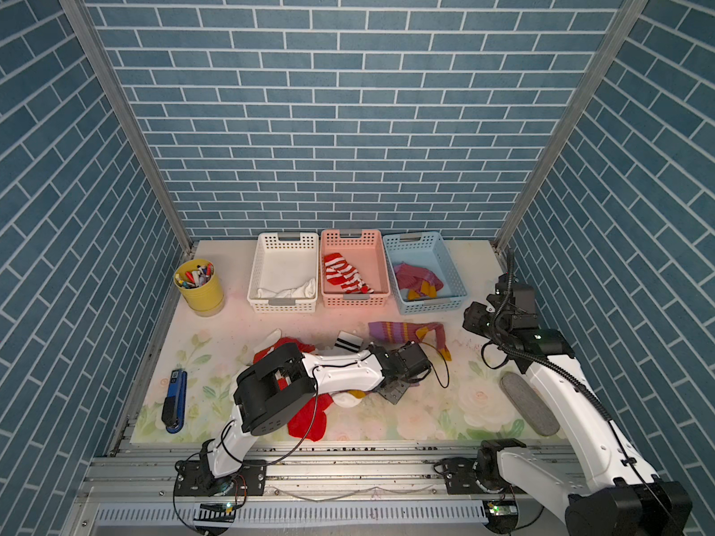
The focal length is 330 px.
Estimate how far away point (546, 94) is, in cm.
85.3
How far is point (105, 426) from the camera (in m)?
0.82
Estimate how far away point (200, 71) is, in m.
0.82
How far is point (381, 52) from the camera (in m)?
0.78
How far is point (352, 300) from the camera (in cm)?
103.5
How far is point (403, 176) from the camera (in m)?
1.05
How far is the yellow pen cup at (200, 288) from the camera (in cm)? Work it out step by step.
Physical span ≈ 10.3 cm
Edge pixels: (183, 296), (216, 280)
Apparent span = √((216 - 183)² + (296 - 280)²) = 37 px
Depth = focal length · physical span / apparent span = 330 · 10.3 / 37 = 91.9 cm
